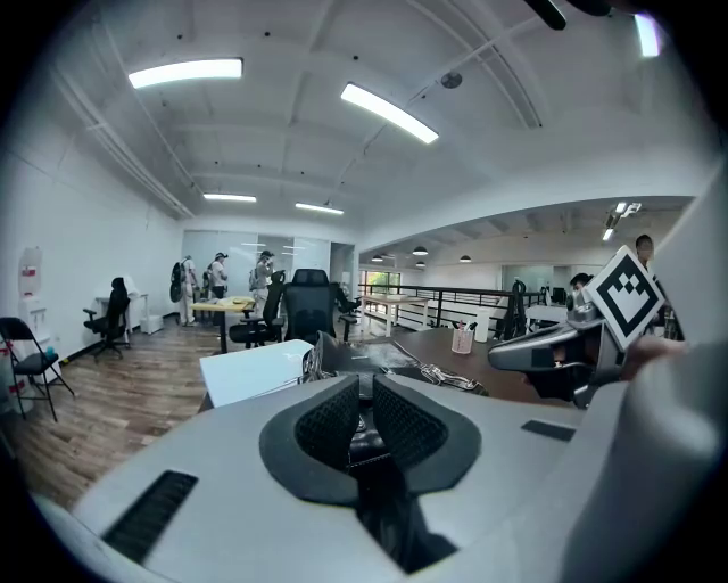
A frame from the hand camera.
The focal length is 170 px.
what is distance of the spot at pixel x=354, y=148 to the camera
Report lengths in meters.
2.973 m
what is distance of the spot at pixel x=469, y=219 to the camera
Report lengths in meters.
2.443 m
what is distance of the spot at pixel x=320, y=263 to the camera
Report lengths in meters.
5.399 m
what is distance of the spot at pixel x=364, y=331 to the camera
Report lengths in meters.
3.704 m
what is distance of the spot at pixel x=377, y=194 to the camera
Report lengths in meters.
4.721 m
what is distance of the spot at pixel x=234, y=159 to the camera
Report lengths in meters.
2.810 m
